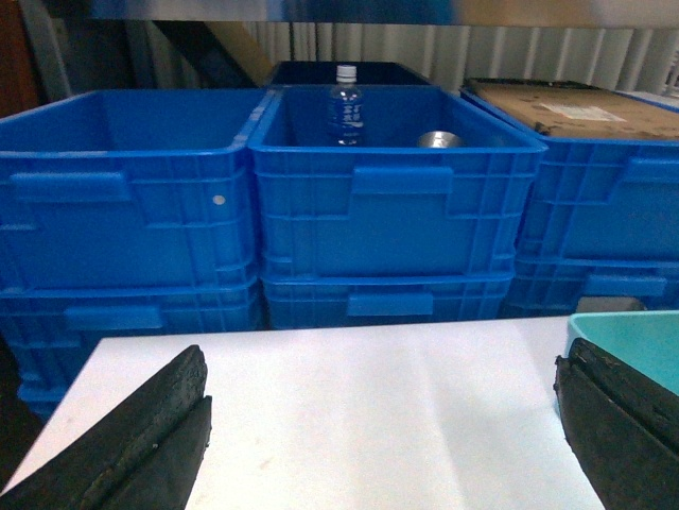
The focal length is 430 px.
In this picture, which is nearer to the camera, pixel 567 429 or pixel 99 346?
pixel 567 429

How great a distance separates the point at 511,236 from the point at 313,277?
0.780 feet

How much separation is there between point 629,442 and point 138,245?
18.18 inches

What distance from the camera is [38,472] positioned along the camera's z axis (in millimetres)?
69

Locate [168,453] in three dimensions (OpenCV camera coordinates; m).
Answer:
(-0.034, 0.035, 0.080)

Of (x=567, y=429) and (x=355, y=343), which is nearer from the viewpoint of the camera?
(x=567, y=429)

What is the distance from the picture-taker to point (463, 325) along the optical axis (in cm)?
51.9

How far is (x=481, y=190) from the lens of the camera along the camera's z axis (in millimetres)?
462

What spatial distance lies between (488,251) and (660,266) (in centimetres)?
24.6

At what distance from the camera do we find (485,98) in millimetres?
727

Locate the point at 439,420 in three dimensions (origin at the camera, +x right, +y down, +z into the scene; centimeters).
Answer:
(8.5, 14.5, 39.6)

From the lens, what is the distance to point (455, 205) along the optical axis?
0.47 m

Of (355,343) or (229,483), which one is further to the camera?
(355,343)

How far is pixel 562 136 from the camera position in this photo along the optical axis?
0.51 meters

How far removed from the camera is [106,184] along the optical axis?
399mm

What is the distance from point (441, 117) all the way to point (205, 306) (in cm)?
54.9

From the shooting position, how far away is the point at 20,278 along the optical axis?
0.46m
